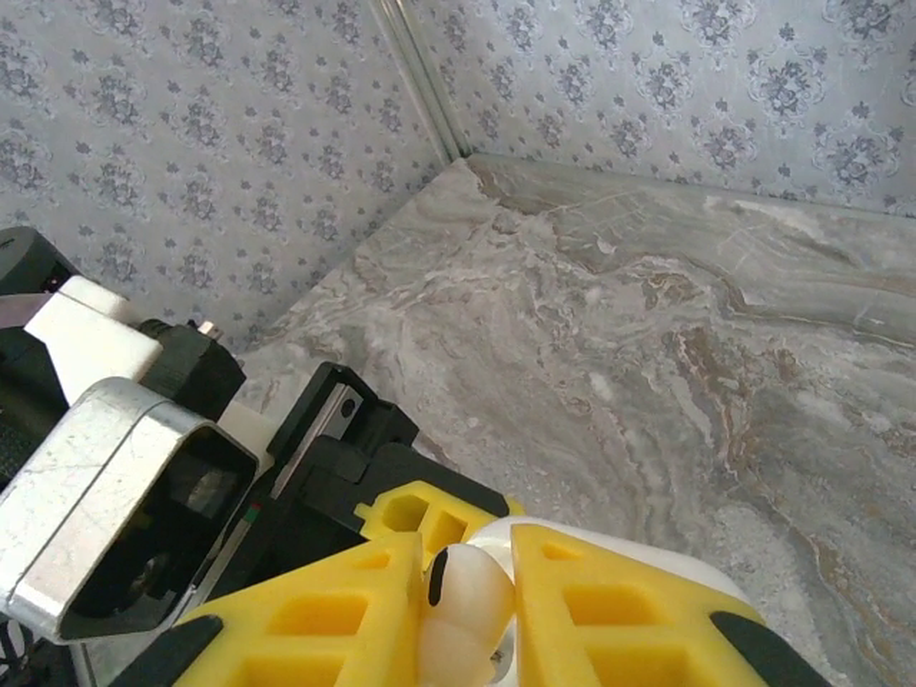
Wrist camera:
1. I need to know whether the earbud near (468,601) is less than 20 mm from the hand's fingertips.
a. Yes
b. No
a. Yes
